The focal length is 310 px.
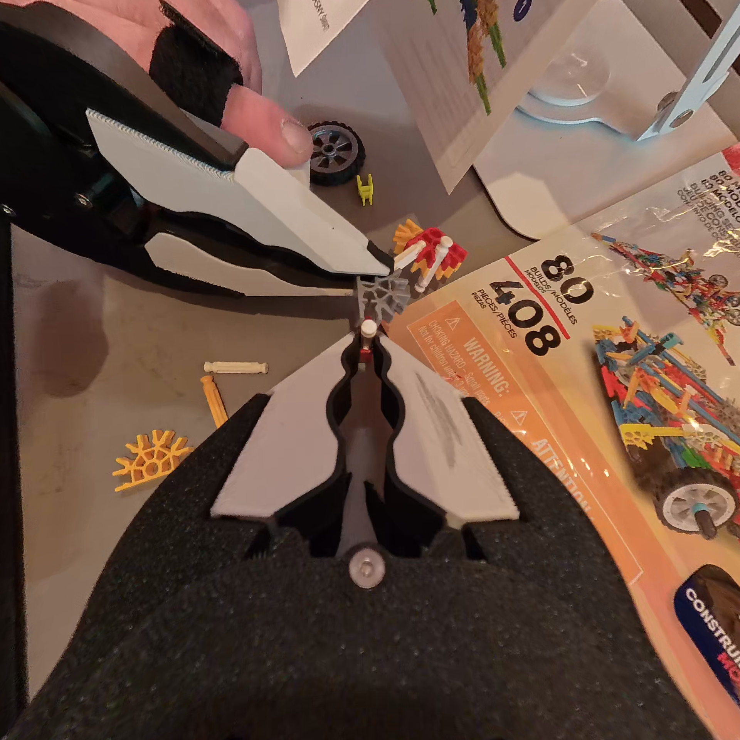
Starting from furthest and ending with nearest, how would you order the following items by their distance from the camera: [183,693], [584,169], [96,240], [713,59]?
[584,169], [713,59], [96,240], [183,693]

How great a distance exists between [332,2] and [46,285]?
0.710ft

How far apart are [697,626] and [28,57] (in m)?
0.293

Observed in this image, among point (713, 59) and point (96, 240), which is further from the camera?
point (713, 59)

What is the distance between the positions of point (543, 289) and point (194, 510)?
0.621 ft

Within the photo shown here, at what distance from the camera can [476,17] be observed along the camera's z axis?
0.403 ft

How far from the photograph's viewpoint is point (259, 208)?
0.341 ft

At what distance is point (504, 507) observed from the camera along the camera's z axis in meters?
0.065

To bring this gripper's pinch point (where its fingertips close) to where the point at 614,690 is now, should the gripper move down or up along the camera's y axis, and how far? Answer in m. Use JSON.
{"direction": "down", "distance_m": 0.056}

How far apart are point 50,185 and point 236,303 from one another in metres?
0.085

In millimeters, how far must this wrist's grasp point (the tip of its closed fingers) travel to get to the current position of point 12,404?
196

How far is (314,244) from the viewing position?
11.4cm

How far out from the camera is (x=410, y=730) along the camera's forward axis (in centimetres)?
3.7

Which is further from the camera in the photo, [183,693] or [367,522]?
[367,522]

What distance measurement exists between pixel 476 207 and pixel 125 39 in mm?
176

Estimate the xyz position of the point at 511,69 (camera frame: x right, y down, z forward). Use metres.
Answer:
(0.052, -0.111, 0.115)

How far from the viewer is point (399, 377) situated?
0.105 m

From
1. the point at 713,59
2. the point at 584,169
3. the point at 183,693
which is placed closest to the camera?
the point at 183,693

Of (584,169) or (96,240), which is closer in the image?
(96,240)

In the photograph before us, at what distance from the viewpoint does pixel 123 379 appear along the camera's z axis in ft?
0.563

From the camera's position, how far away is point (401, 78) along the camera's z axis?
0.533ft

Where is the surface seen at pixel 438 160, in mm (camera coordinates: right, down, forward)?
(34, -102, 152)

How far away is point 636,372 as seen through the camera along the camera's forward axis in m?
0.163

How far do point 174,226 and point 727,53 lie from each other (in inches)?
10.65

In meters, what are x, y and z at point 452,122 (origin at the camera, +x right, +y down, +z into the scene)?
(0.037, -0.112, 0.141)

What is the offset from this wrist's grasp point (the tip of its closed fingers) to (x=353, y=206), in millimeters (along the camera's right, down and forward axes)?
(-11, -90, 46)

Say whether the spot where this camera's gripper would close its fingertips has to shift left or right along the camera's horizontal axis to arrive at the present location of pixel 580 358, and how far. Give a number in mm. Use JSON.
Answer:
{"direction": "right", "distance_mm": 110}
